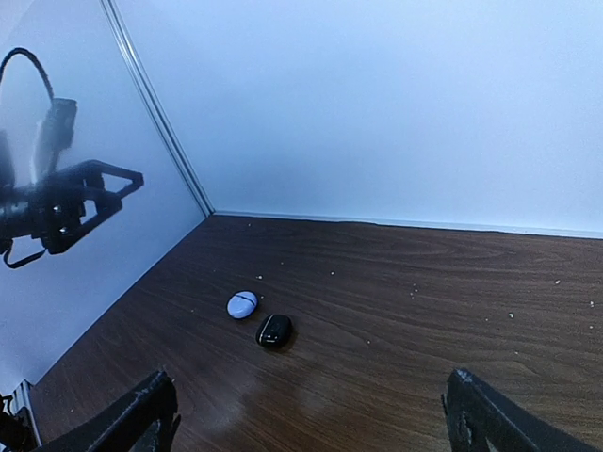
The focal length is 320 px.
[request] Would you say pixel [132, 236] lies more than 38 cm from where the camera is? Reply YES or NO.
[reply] YES
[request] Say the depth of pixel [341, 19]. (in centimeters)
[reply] ~41.2 cm
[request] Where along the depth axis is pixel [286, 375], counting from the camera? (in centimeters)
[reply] ~37.4 cm
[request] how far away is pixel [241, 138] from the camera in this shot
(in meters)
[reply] ~0.687 m
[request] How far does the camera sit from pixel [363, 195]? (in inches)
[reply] ~23.4 in
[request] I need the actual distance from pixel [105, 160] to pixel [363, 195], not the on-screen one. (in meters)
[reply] ~0.633 m
